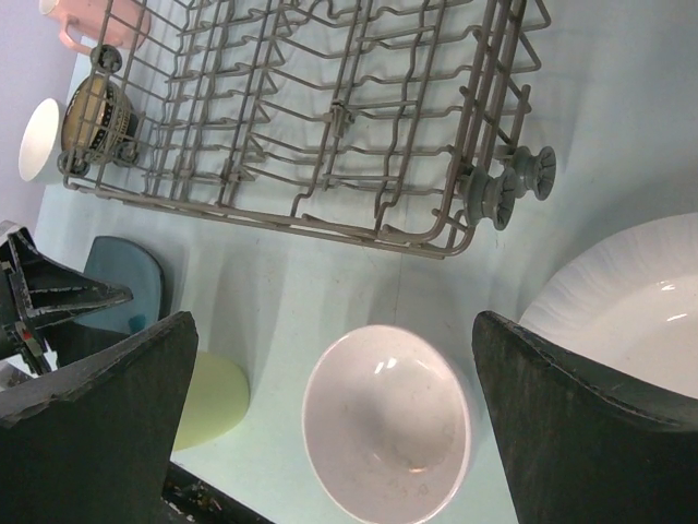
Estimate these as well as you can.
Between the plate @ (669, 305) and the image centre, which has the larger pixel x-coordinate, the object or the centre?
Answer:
the object
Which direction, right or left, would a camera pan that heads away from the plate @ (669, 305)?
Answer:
left
